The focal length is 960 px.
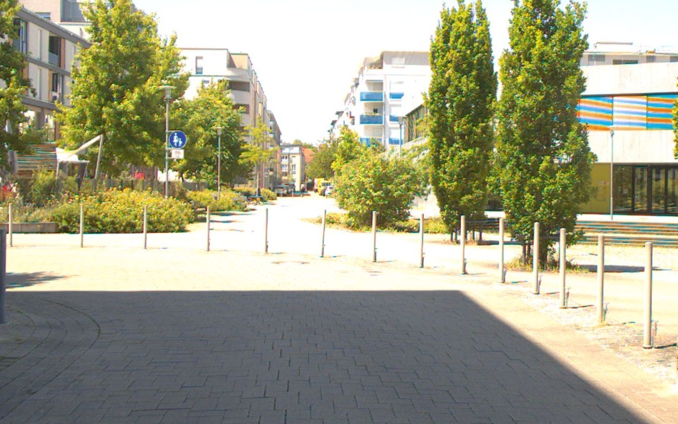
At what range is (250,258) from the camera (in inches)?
793

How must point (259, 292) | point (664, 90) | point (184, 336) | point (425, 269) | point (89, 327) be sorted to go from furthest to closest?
point (664, 90)
point (425, 269)
point (259, 292)
point (89, 327)
point (184, 336)

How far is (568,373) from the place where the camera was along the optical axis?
8.01 metres

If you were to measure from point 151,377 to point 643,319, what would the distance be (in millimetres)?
6004

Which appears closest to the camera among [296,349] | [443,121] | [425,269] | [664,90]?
[296,349]

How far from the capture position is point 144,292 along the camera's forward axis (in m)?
14.1

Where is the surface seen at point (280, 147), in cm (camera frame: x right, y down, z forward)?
(-424, -446, 6972)

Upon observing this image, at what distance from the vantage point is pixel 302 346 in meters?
8.90

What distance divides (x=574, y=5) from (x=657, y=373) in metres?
10.7

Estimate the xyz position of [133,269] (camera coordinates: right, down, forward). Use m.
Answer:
(-3.73, 0.99, 17.60)

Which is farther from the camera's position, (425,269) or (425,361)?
(425,269)

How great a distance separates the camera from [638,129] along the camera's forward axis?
5378 centimetres

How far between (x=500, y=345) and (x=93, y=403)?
4068 mm

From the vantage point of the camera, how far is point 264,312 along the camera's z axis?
11427 millimetres

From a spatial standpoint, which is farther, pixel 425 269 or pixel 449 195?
pixel 449 195

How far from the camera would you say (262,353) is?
28.2 feet

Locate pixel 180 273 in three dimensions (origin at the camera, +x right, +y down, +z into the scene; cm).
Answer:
(-274, 102, 1675)

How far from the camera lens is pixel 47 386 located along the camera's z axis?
24.8ft

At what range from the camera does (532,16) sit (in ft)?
57.6

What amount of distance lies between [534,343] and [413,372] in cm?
208

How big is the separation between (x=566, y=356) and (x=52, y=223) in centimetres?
2214

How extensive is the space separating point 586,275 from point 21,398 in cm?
1143

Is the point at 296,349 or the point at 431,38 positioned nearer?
the point at 296,349
